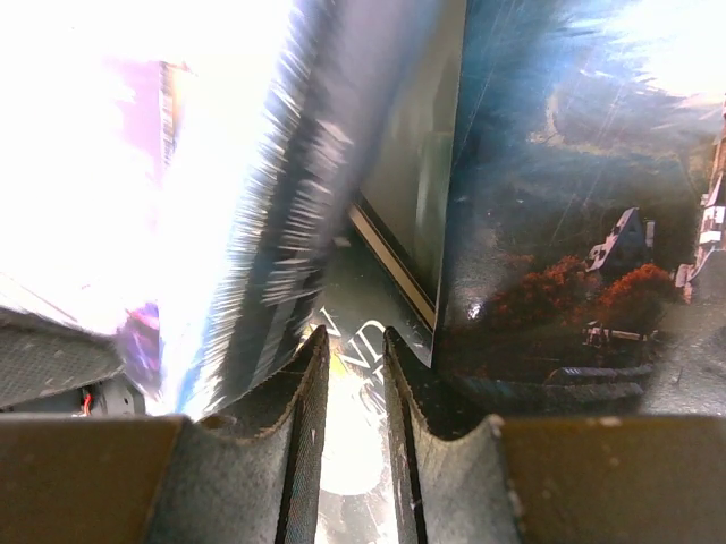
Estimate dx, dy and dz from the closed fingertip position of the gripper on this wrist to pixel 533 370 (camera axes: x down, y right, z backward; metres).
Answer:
(0.005, 0.047, 0.033)

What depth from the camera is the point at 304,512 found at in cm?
9.4

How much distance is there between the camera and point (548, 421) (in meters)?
0.034

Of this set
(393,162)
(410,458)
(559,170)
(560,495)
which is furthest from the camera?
(393,162)

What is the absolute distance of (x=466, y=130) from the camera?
12.0 cm

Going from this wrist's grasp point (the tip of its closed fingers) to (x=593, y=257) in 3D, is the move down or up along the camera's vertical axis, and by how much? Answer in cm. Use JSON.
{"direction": "up", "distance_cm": 2.4}

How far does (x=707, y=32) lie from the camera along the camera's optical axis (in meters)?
0.089

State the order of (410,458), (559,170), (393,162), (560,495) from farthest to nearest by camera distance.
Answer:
(393,162), (559,170), (410,458), (560,495)

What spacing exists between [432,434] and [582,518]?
35 mm

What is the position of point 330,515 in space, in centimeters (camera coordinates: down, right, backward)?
(11.2, -1.4, -20.3)

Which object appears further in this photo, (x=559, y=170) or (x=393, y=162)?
(x=393, y=162)

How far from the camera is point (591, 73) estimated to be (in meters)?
0.101

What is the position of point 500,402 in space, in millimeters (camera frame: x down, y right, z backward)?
(36, 38, -121)

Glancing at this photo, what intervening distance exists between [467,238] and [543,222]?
0.068ft

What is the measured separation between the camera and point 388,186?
0.560 feet

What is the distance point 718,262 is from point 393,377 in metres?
0.079

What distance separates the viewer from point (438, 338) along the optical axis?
0.438 feet

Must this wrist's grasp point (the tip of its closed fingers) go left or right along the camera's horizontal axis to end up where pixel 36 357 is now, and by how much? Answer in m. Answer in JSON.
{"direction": "left", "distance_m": 0.082}

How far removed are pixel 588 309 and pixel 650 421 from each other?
7.8 cm

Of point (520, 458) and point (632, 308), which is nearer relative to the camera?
point (520, 458)

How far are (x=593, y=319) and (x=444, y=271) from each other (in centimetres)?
4.2

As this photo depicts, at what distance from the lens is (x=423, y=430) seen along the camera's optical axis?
0.069 metres

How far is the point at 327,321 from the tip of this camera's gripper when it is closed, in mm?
39

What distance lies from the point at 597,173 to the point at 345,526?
6.98 inches

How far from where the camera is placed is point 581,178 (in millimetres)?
104

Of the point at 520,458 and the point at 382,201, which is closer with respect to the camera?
the point at 520,458

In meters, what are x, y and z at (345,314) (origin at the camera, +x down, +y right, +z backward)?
(0.017, -0.006, -0.178)
